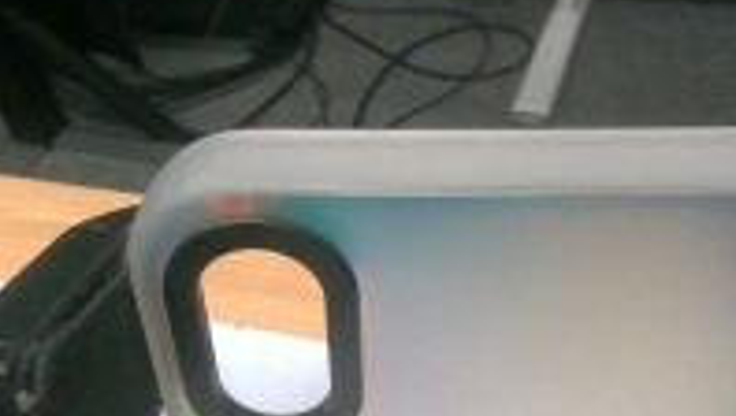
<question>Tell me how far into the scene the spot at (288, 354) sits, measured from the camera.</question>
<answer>38.7 cm</answer>
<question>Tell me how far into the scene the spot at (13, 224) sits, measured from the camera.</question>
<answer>51.4 cm</answer>
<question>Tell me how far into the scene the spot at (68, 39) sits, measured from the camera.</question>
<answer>152.1 cm</answer>
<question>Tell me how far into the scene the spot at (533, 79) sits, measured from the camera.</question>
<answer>150.4 cm</answer>
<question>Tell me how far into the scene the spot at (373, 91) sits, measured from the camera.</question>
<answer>160.6 cm</answer>
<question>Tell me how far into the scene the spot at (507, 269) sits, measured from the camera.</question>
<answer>7.1 cm</answer>
